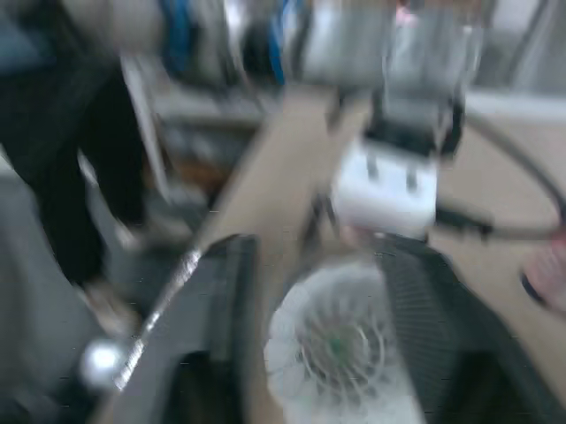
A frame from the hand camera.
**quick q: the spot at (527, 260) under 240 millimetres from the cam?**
no

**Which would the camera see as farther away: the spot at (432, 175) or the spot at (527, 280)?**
the spot at (527, 280)

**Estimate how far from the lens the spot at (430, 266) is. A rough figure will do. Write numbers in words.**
seventy-two millimetres

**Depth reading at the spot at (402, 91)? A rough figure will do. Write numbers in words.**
one hundred ninety-four millimetres

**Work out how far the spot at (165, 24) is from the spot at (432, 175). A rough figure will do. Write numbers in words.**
two hundred four millimetres

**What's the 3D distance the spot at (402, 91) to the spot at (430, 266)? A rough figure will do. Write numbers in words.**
one hundred fifty millimetres

